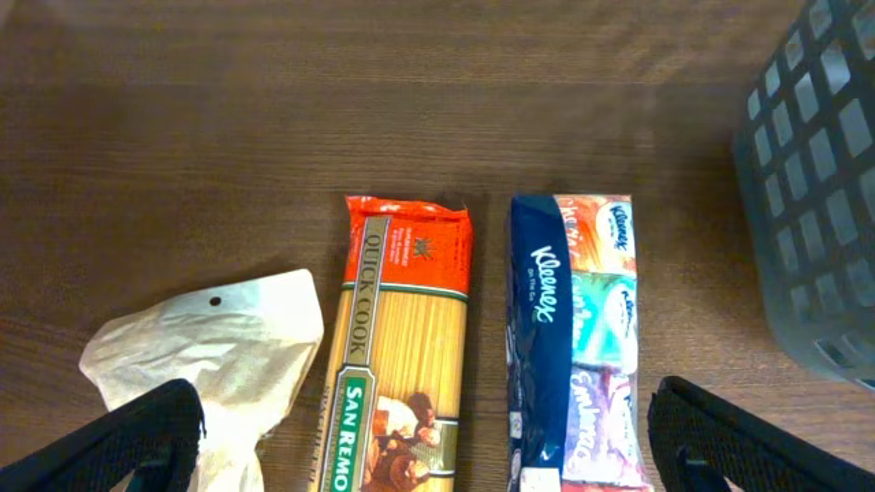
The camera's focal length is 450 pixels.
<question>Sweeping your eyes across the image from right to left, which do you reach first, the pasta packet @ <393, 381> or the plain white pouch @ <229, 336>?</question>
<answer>the pasta packet</answer>
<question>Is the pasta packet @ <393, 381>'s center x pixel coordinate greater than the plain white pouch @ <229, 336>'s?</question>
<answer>yes</answer>
